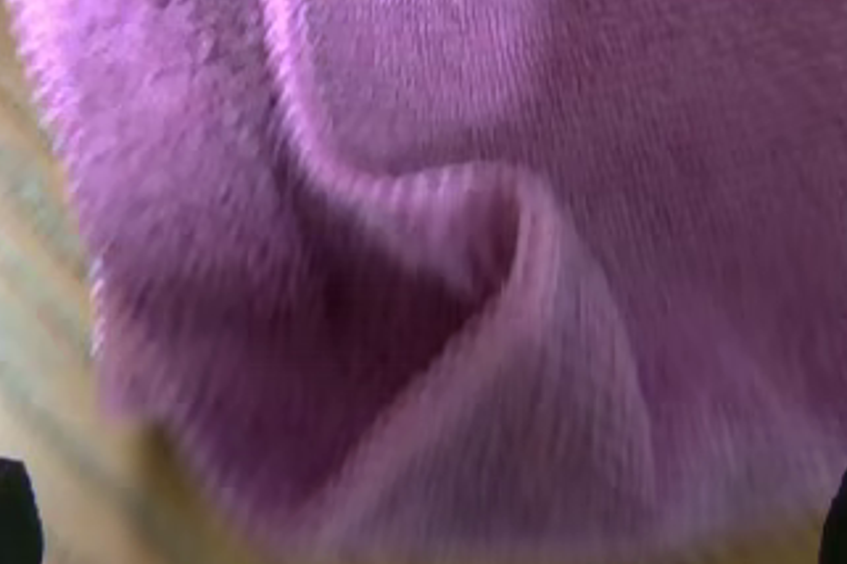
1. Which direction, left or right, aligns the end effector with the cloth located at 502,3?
From the hand's current position, the cloth located at 502,3 is to the right.
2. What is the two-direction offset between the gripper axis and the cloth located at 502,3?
The in-plane displacement from the gripper axis to the cloth located at 502,3 amounts to 1.4cm to the right and 4.0cm up.
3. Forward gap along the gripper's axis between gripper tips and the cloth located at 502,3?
The forward distance from the fingertips along the approach axis to the cloth located at 502,3 is 7.0cm.
